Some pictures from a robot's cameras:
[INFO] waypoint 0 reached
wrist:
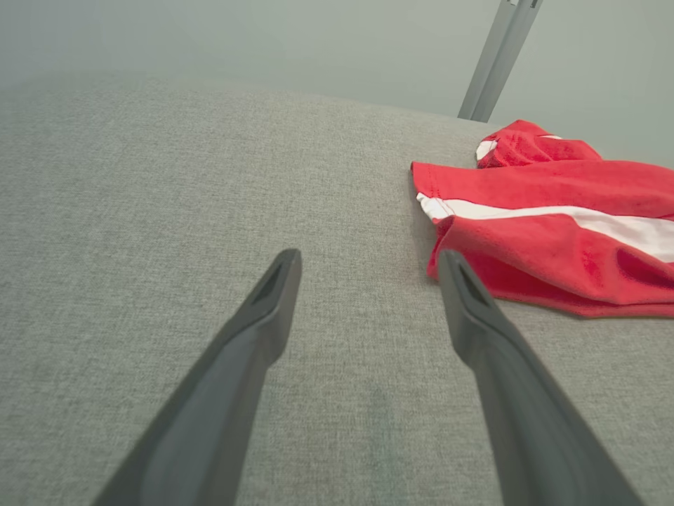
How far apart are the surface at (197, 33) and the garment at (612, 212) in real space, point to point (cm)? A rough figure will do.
65 cm
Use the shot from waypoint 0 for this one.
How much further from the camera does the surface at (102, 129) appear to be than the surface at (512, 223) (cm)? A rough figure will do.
7 cm
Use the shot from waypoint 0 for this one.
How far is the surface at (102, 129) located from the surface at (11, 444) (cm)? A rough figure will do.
22 cm
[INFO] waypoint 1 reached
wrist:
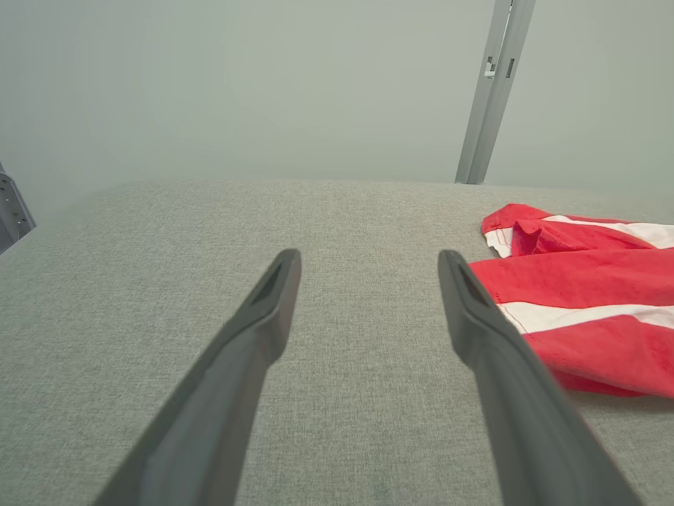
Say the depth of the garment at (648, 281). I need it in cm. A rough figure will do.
23 cm
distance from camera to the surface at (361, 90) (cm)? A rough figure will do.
65 cm
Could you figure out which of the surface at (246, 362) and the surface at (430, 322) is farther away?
the surface at (430, 322)
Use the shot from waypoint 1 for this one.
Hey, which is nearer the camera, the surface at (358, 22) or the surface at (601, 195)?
the surface at (601, 195)
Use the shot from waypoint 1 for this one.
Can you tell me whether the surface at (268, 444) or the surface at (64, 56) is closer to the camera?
the surface at (268, 444)
